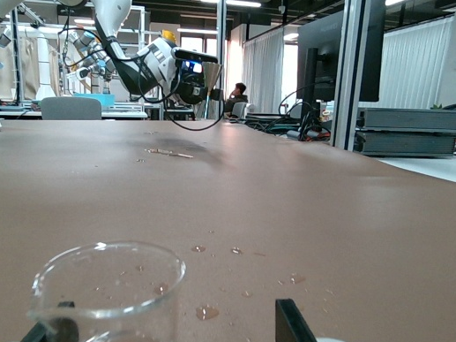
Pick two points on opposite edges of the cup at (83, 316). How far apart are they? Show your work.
Actual size ≈ 7.8 cm
Edges: (30, 316), (175, 316)
Size in the image = 175 - 30 = 145 px
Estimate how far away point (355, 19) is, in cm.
72.3
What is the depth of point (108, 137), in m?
1.026
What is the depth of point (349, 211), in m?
0.387
